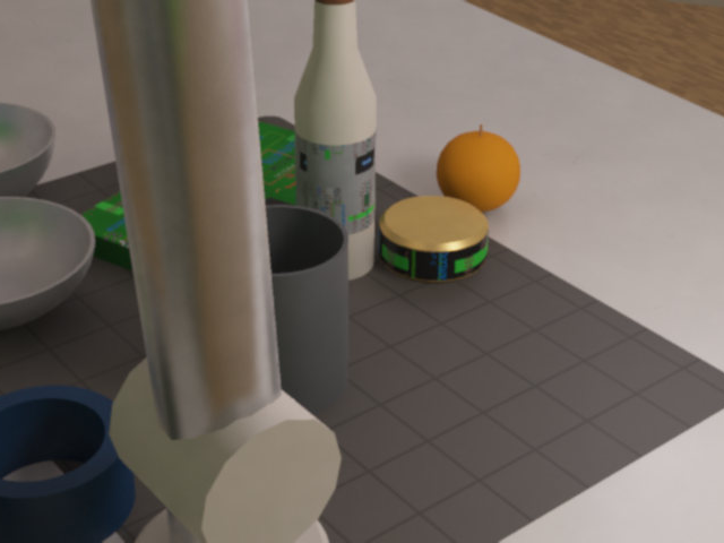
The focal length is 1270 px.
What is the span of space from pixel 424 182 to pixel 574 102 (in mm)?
235

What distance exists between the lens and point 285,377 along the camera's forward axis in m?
0.81

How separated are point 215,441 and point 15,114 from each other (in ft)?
2.01

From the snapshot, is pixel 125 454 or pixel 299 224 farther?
pixel 299 224

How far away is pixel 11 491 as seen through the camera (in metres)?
0.69

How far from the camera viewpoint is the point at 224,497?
59.0 cm

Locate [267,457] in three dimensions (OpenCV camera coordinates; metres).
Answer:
(-0.044, 0.087, 0.597)

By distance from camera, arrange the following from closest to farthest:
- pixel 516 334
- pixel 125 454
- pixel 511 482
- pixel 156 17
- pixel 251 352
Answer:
pixel 156 17 < pixel 251 352 < pixel 125 454 < pixel 511 482 < pixel 516 334

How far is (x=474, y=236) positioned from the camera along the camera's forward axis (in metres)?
0.97

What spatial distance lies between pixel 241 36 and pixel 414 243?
0.46 m

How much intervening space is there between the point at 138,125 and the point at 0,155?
0.65m

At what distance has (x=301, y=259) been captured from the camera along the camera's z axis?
0.86 m

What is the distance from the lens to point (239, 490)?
594mm

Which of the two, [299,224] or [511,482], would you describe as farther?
[299,224]

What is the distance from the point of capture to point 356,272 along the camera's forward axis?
0.98 m

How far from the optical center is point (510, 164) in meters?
1.04

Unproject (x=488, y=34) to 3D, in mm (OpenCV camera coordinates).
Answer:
(141, -265, 1425)
